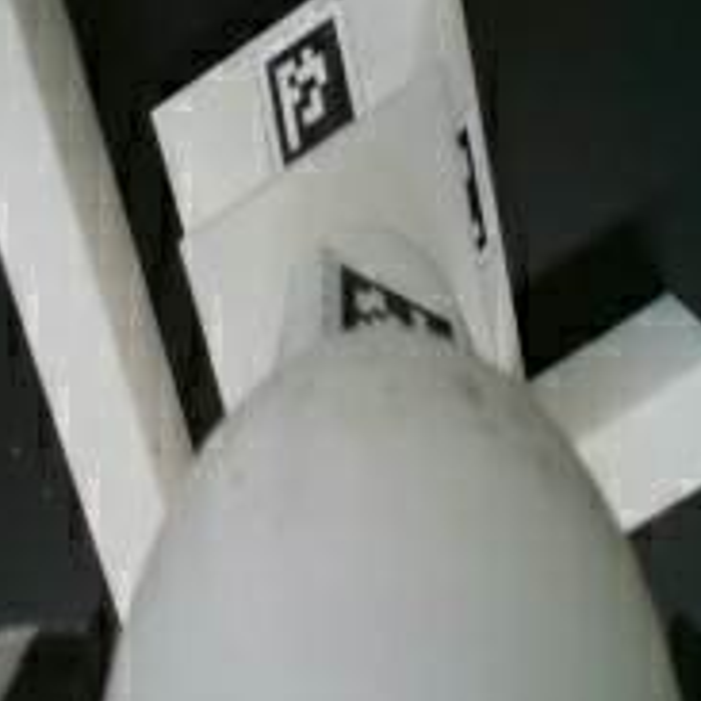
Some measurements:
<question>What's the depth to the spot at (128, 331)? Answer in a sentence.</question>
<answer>Along the camera's viewing axis, the spot at (128, 331) is 16.2 centimeters out.</answer>
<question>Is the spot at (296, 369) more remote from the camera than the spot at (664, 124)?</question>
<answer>no</answer>
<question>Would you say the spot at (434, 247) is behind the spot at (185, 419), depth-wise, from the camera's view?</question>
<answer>no</answer>
